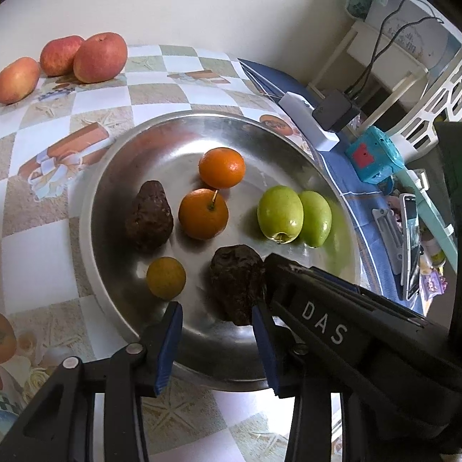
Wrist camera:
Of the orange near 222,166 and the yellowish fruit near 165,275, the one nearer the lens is the yellowish fruit.
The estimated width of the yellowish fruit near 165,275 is 1.0 inches.
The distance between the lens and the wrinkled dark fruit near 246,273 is 5.2 inches.
